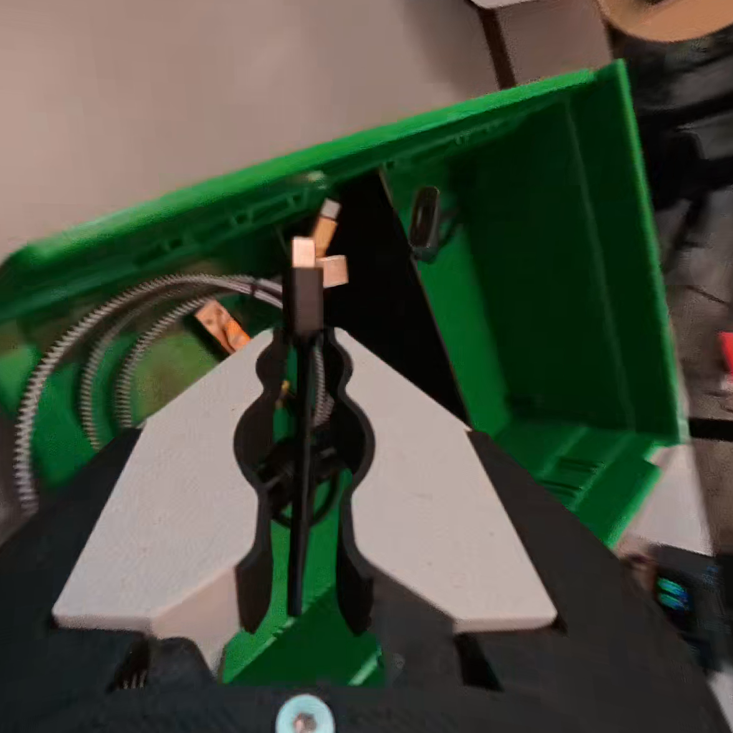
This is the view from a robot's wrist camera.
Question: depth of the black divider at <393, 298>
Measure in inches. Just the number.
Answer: 8.4

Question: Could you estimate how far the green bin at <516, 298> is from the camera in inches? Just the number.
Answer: 13.4

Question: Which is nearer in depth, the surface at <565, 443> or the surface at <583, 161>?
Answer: surface at <583, 161>

